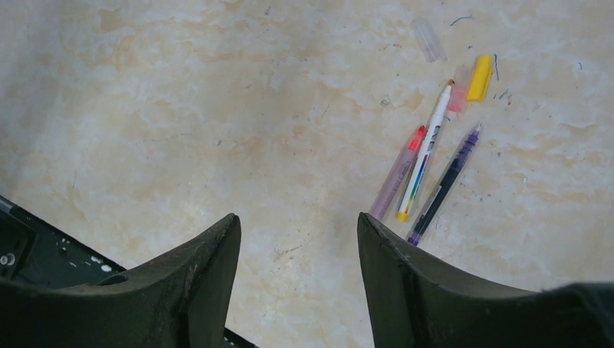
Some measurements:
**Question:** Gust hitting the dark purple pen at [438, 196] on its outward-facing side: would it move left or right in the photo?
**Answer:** Left

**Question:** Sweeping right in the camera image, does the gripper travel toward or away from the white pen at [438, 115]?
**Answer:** Toward

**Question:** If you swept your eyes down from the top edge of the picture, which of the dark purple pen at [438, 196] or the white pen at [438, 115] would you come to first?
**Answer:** The white pen

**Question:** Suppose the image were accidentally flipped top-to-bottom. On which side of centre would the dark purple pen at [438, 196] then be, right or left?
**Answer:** Right

